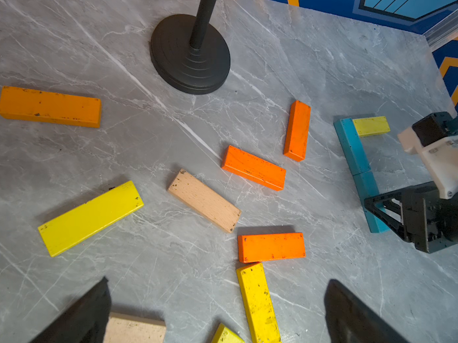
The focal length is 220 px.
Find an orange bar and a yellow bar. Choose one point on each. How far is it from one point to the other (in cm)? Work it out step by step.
Orange bar: pixel (242, 163), depth ~ 28.9 cm
Yellow bar: pixel (79, 223), depth ~ 21.1 cm
Offset in the image plane ~ 17.3 cm
Depth offset = 28.9 - 21.1 = 7.8 cm
Distance = sqrt(offset in the image plane**2 + depth offset**2) = sqrt(17.3**2 + 7.8**2) = 19.0 cm
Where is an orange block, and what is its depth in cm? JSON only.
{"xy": [262, 247], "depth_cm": 27.0}
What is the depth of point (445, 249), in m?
0.404
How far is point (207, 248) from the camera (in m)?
0.261
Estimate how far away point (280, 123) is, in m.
0.347
